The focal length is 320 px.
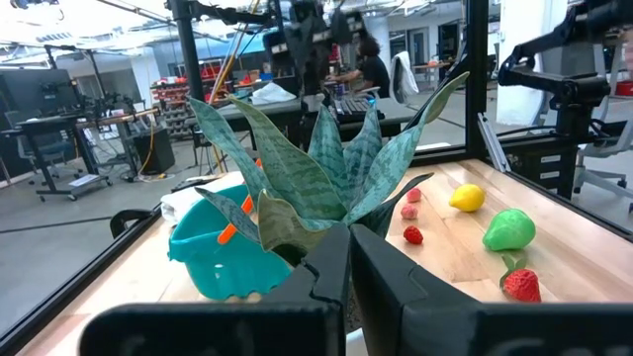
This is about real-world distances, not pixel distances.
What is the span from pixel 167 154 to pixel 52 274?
6.881 feet

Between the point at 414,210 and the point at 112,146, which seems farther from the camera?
the point at 112,146

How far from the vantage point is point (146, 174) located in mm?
4049

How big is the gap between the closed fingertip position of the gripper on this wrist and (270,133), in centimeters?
7.4

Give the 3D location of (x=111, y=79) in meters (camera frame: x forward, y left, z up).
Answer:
(4.304, 2.824, 1.386)

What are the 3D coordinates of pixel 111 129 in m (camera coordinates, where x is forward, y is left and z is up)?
(4.083, 2.675, 0.677)

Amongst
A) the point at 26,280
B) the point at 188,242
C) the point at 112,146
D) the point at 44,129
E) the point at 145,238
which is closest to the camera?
the point at 188,242

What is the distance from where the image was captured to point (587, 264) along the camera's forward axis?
377mm

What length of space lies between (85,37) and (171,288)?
497.9cm

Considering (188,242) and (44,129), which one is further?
(44,129)

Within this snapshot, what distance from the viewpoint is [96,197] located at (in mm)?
3605

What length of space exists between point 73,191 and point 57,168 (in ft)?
2.08

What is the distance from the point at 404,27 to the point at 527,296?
4414 millimetres

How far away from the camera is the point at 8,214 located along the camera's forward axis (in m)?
3.47

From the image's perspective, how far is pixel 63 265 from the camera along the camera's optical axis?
2.32m

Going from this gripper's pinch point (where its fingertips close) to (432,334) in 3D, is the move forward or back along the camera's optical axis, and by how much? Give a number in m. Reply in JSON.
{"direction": "back", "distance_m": 0.064}

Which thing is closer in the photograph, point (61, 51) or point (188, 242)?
point (188, 242)

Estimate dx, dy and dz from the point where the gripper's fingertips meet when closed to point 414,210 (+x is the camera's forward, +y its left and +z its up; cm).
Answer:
(42.2, -14.9, -2.8)

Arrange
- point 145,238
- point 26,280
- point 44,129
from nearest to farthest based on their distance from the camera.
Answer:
point 145,238 → point 26,280 → point 44,129

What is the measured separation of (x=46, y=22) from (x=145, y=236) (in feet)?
16.02

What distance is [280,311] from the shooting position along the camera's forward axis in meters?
0.04

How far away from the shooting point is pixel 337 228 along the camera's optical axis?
98mm

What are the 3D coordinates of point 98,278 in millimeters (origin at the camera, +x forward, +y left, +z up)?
(509, 355, -155)

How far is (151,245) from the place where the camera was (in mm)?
587

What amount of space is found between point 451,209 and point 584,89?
0.46m

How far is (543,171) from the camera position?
2.470 feet

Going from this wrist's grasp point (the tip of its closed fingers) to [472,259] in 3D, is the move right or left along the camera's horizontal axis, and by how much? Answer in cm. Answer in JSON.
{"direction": "right", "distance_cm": 18.7}
